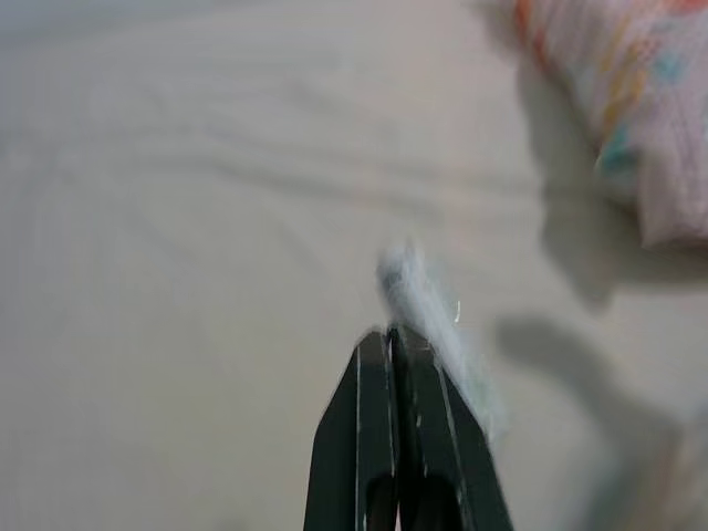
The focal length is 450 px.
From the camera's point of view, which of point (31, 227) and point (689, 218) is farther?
point (31, 227)

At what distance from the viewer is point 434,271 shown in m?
0.314

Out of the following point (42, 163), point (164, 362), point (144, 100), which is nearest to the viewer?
point (164, 362)

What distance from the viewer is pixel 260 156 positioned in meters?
0.418

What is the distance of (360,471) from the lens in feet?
0.215

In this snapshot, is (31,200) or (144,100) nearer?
(31,200)

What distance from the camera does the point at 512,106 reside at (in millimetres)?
459

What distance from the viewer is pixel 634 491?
0.230 m

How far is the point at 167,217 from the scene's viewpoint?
14.55 inches

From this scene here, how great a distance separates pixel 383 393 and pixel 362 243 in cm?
26.3

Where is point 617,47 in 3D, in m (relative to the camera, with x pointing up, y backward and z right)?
(0.170, -0.342, 0.198)

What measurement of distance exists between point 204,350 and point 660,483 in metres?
0.265

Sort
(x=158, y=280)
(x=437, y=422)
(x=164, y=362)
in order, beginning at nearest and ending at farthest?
(x=437, y=422), (x=164, y=362), (x=158, y=280)

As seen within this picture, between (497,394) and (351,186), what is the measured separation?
0.682ft

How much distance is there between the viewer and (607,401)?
25.3 centimetres

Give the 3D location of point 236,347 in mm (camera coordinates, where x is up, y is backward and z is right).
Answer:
(-49, -285, -77)

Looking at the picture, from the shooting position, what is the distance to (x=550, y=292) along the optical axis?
0.298 metres

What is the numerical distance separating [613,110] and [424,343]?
31.7 centimetres

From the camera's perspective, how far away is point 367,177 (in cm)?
39.0

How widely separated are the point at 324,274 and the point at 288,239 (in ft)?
0.157

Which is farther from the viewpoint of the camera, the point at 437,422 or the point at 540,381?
the point at 540,381

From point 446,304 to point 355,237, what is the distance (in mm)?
92

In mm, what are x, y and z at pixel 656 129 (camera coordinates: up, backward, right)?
(82, -264, 175)
